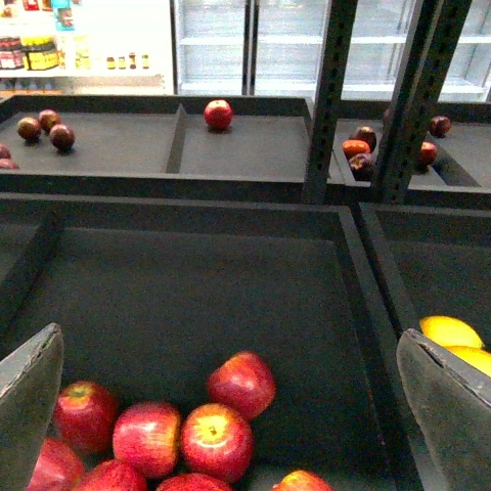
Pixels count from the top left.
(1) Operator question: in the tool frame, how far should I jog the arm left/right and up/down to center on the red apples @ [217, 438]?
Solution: The gripper should go 0.013 metres to the right and 0.318 metres down.
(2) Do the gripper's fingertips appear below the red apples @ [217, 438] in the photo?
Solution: No.
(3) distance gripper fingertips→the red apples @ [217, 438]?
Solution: I'd put it at 0.375 metres.
